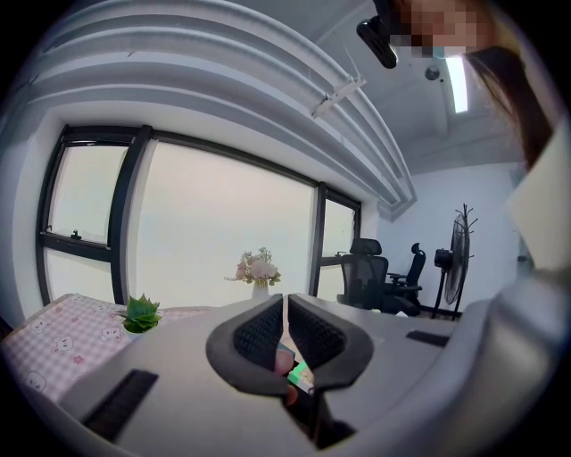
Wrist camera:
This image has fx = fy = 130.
Estimate the camera's range to point x=190, y=294.
[A] 152.6cm
[B] 83.0cm
[C] 280.6cm
[B] 83.0cm
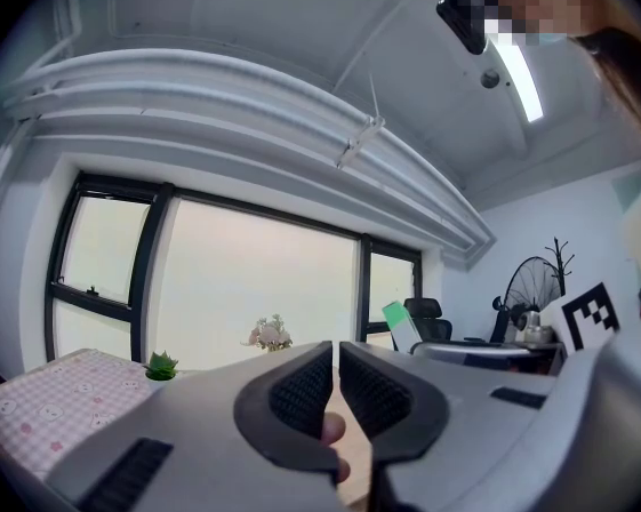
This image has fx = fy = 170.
Estimate the camera's range to point x=246, y=178.
[A] 97.0cm
[B] 141.7cm
[A] 97.0cm
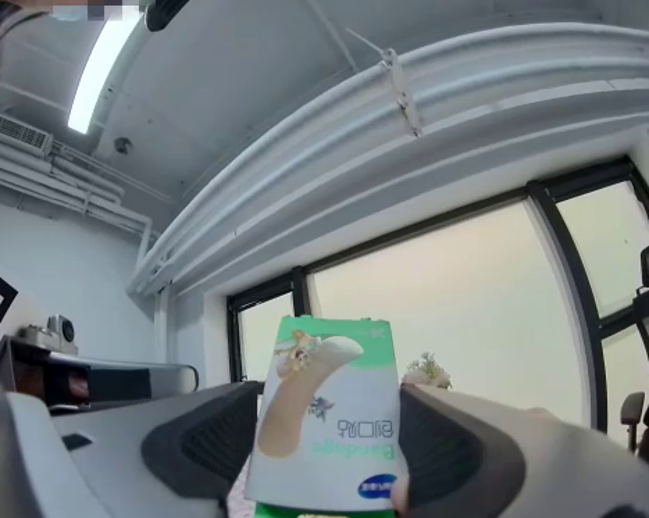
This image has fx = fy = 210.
Estimate the camera's range to point x=323, y=114.
[A] 37.2cm
[B] 77.8cm
[B] 77.8cm
